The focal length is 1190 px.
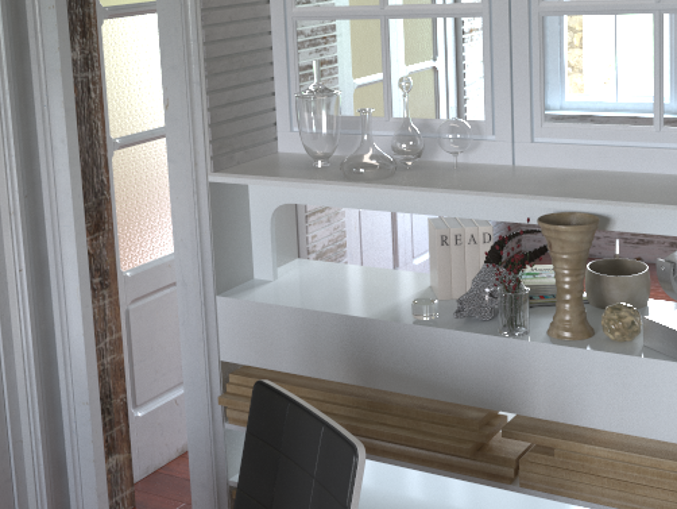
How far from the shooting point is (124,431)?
12.9 feet

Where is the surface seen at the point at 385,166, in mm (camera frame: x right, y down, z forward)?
(117, -223, 3039)

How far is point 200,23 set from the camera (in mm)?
3142

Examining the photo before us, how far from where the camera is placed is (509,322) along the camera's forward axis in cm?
292

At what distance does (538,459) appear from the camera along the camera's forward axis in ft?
9.69

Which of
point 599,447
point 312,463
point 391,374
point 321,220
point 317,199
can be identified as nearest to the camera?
point 312,463

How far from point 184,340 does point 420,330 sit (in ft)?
2.50

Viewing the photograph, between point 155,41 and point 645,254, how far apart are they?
11.5 ft

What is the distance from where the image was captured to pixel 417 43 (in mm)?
3230

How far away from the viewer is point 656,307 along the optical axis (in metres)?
3.10

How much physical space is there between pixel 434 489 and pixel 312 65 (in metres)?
1.23

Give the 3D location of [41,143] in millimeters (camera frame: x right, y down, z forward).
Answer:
(-891, -329, 3513)

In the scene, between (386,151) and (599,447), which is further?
(386,151)

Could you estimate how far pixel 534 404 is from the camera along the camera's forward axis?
2.92 meters

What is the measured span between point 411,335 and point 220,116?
31.1 inches

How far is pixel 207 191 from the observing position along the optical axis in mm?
3259

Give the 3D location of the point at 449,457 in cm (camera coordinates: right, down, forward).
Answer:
(27, 50, 307)

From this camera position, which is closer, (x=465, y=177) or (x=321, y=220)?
(x=465, y=177)

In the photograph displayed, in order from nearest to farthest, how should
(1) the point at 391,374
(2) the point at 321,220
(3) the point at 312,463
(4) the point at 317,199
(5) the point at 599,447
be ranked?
1. (3) the point at 312,463
2. (5) the point at 599,447
3. (1) the point at 391,374
4. (4) the point at 317,199
5. (2) the point at 321,220

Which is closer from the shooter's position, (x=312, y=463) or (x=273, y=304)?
(x=312, y=463)

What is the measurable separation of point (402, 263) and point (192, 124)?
8.93 ft

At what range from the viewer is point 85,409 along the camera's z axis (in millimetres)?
3706

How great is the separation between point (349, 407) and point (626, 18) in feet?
3.98
